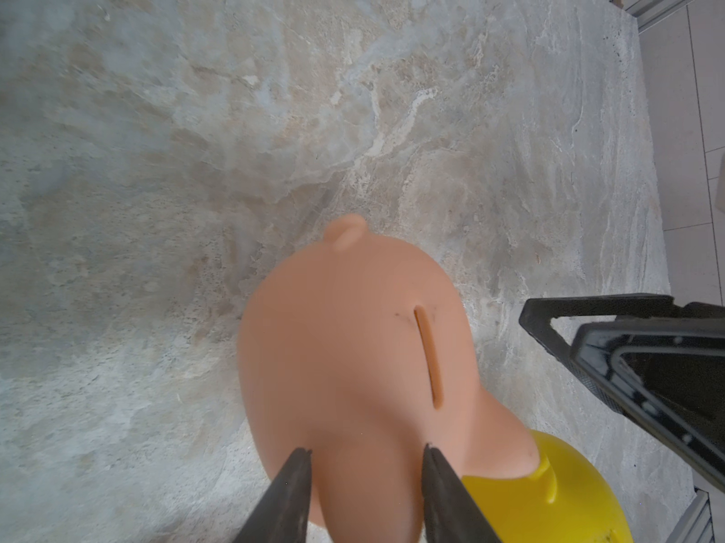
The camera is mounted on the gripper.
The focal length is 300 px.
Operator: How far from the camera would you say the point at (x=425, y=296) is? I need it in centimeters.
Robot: 11.4 cm
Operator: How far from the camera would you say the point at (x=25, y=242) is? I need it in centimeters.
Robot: 12.6 cm
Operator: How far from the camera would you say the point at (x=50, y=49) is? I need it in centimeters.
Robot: 13.5 cm
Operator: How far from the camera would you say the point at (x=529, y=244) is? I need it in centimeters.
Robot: 29.4 cm
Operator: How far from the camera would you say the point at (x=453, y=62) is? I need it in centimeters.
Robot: 26.0 cm
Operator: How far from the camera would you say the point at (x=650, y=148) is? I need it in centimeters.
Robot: 46.0 cm
